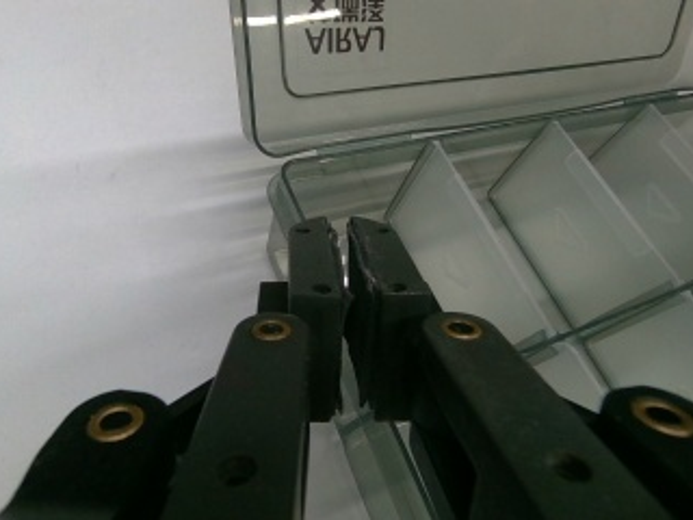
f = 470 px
Input: Pixel (193, 215): more than 7 centimeters from the lens or not? True or false?
Output: True
Input: Which object has the greater depth, pixel (269, 55) or pixel (665, 189)?
Output: pixel (665, 189)
Input: Pixel (635, 193) and pixel (260, 228): which is further from the camera?
Output: pixel (635, 193)
Input: How far is pixel (468, 282) from me, looking through this camera, in centimeters? Just the number.
Output: 14.2
Input: How far does the camera sit from pixel (596, 213), in centimeters? Just the number.
Output: 15.5
